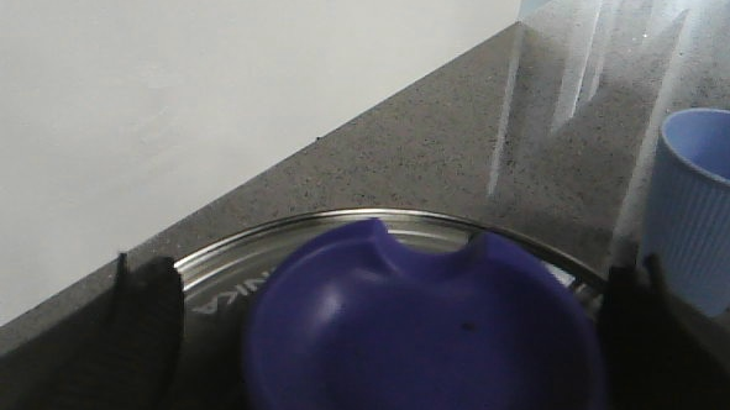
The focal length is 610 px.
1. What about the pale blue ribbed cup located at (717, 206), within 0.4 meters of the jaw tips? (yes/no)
yes
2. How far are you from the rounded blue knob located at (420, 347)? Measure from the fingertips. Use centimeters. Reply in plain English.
Straight-line range from the fingertips to the rounded blue knob located at (420, 347): 1.0 centimeters.
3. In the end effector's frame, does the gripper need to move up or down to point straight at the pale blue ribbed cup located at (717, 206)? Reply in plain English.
To aim directly at the pale blue ribbed cup located at (717, 206), the end effector must shift, in its own frame, down.
